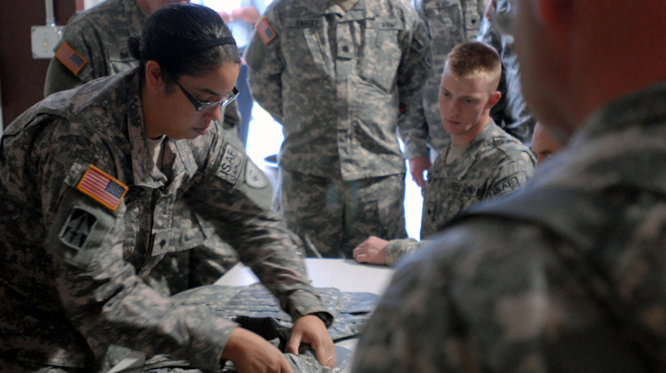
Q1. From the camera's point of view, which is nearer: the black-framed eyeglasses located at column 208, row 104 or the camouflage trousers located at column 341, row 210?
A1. black-framed eyeglasses

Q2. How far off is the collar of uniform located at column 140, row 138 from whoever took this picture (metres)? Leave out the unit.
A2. 1.61

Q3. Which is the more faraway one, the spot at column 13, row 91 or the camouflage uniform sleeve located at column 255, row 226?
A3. spot at column 13, row 91

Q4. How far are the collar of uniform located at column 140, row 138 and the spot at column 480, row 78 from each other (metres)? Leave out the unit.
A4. 0.91

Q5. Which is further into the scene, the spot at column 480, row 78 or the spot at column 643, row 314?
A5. spot at column 480, row 78

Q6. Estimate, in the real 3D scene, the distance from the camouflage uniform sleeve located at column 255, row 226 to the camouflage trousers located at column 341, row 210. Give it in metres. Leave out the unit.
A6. 0.85

